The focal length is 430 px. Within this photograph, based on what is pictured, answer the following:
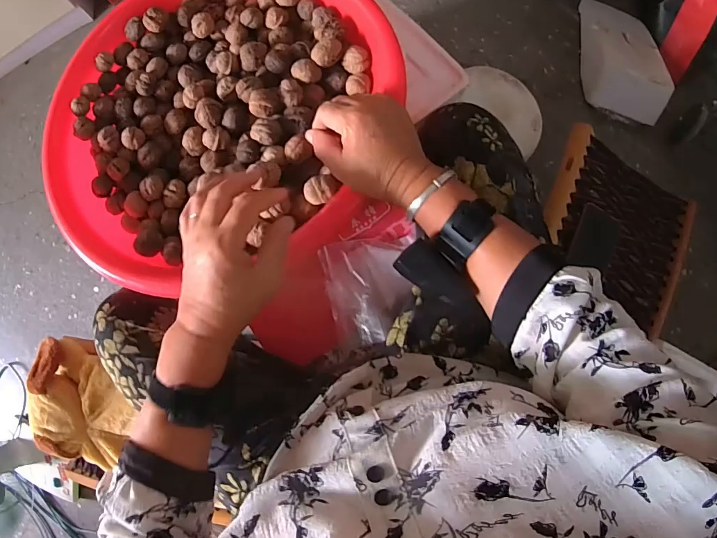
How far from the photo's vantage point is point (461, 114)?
17.50 inches

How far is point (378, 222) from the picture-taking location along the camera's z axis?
1.848 feet

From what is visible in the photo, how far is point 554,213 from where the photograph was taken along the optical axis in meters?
0.590

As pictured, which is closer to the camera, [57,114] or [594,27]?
[57,114]

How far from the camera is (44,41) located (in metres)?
0.982

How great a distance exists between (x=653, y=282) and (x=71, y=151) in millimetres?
906

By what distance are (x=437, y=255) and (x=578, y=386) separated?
169mm

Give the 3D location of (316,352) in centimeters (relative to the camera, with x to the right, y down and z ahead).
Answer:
(-5.2, 10.7, 54.1)

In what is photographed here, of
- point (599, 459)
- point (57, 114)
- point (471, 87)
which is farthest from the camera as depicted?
point (471, 87)

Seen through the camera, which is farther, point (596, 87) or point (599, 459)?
point (596, 87)

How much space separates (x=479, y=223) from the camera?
360mm

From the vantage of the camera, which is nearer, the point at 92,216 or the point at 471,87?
the point at 92,216

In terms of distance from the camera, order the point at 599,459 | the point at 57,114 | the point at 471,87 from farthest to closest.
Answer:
the point at 471,87, the point at 57,114, the point at 599,459

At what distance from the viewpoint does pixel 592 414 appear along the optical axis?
262 millimetres

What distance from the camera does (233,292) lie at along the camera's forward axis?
331mm

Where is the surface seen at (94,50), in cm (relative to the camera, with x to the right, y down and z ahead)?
(-38.5, -31.6, 48.0)

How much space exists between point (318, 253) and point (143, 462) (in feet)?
1.076

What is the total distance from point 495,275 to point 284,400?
0.270 meters

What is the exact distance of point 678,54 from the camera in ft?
2.580

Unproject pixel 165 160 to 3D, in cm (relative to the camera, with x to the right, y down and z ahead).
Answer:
(-25.9, -14.5, 52.2)

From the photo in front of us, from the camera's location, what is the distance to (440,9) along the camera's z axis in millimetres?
965

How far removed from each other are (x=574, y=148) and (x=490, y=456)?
0.519 m

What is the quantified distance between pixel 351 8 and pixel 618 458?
544 millimetres
